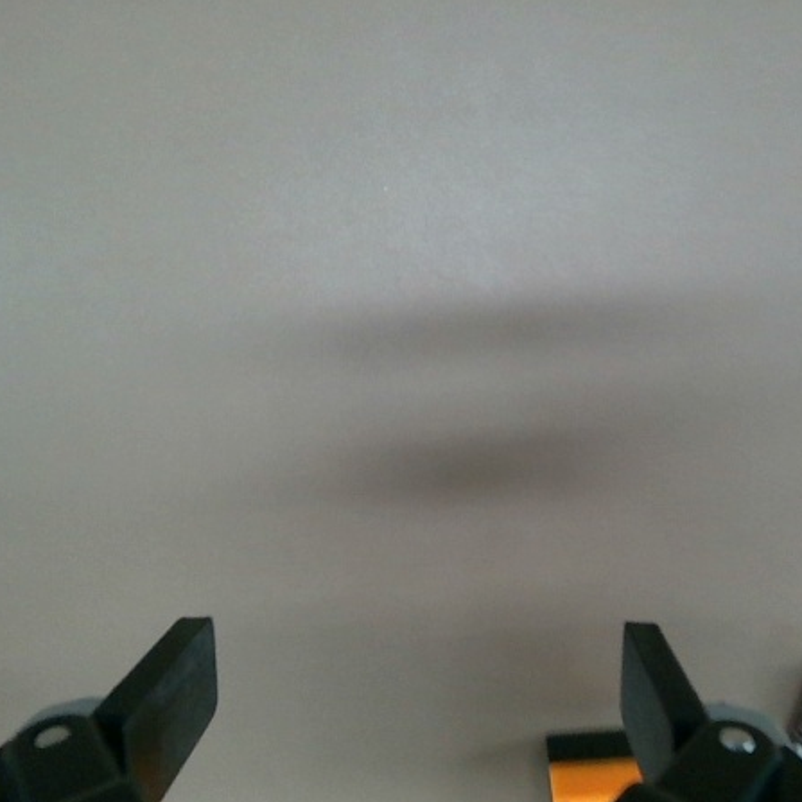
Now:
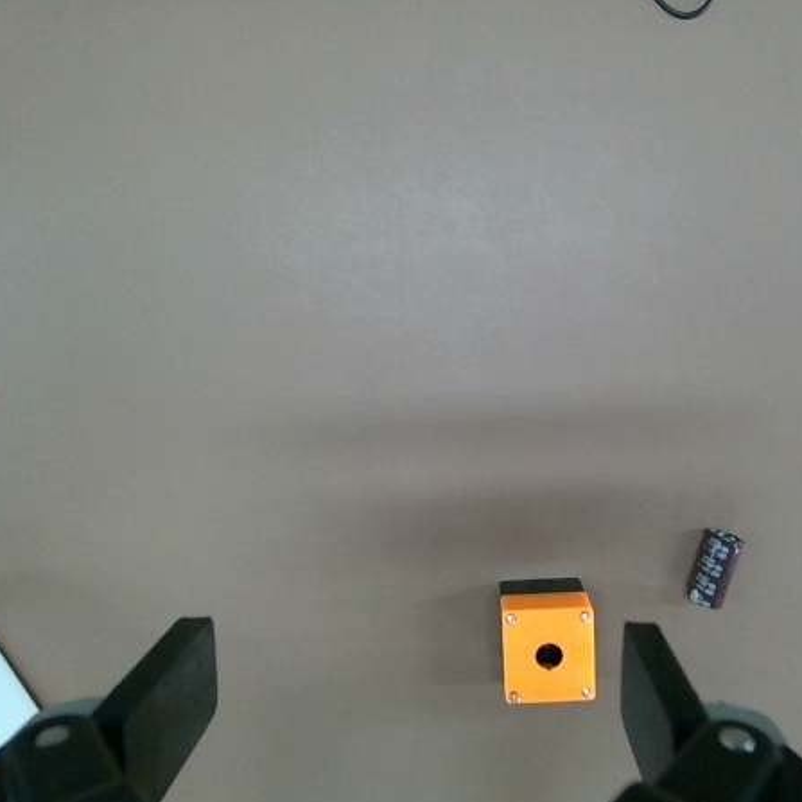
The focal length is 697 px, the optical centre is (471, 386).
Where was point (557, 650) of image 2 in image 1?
out of view
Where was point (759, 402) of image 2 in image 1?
out of view
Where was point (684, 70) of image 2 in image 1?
[789, 59]
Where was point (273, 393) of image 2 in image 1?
[246, 513]
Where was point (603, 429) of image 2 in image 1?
[678, 545]
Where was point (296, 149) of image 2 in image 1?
[255, 194]
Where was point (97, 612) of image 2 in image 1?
hidden
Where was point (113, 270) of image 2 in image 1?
[26, 363]
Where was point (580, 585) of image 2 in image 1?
hidden
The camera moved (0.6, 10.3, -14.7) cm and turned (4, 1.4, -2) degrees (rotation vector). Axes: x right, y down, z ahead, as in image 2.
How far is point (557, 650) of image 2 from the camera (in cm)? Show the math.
Same point in image 1: out of view, so can't triangulate
Depth by eye ≈ 56.2 cm
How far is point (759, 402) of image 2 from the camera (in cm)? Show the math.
Same point in image 1: out of view, so can't triangulate
Depth by eye ≈ 58.8 cm
